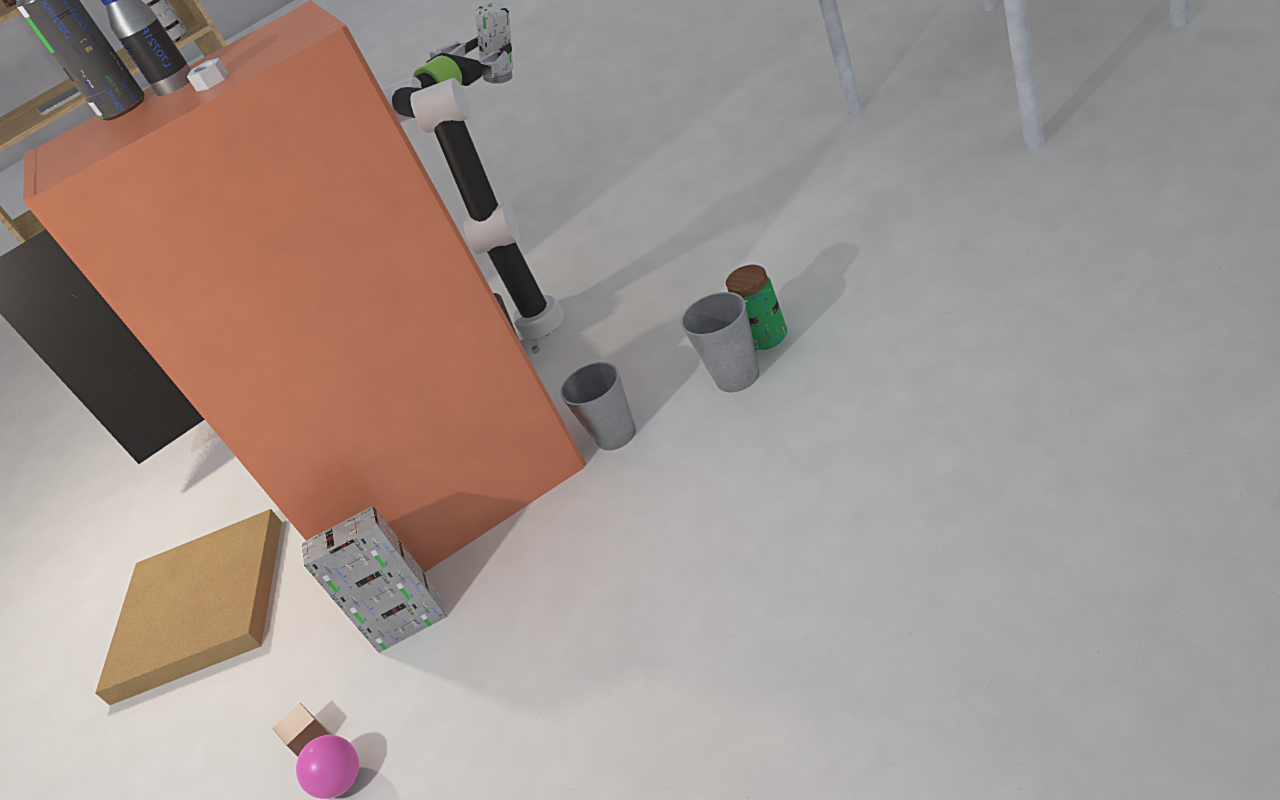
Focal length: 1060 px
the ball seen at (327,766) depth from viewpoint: 1.1 meters
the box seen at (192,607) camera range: 1.5 meters
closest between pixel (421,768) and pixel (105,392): pixel (421,768)
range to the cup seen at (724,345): 1.4 meters
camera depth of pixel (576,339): 1.7 meters
